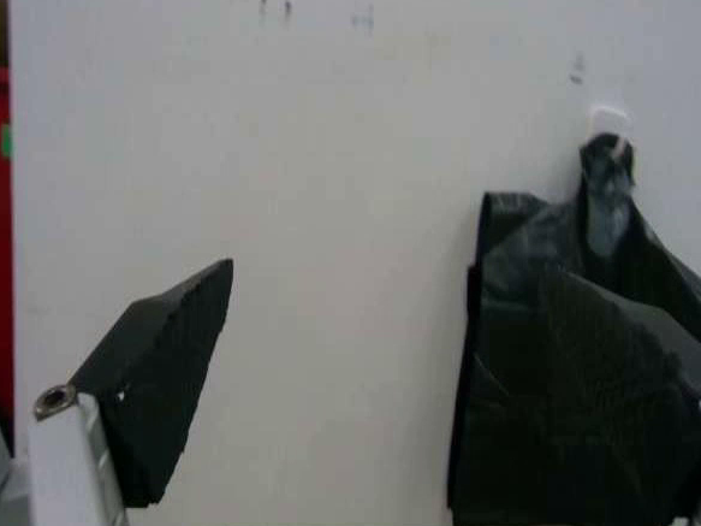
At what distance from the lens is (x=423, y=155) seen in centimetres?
51.3

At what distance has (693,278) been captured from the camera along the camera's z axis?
19.17 inches

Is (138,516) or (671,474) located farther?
(138,516)

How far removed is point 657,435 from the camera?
0.254 feet

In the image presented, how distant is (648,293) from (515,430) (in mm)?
218

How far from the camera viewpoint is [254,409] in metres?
0.547

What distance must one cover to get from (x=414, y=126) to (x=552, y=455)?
15.25 inches

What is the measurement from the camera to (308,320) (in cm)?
53.4

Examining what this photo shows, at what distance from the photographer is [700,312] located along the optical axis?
1.561 ft

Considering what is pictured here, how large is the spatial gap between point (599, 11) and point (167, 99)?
1.825 feet

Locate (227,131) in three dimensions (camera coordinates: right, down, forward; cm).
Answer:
(-15.6, -12.6, 50.3)

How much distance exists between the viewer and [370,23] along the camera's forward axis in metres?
0.493

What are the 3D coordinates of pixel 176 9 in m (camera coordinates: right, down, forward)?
(-0.215, -0.235, 0.485)

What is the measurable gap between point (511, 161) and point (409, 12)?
0.643 ft

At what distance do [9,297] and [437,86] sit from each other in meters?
0.746

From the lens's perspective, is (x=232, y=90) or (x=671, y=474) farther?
(x=232, y=90)

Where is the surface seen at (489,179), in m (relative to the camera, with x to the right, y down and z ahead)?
(0.187, -0.082, 0.518)

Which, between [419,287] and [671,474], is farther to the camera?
[419,287]

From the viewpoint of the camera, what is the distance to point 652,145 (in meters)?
0.517

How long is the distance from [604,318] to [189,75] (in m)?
0.514

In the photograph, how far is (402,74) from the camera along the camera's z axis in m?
0.501
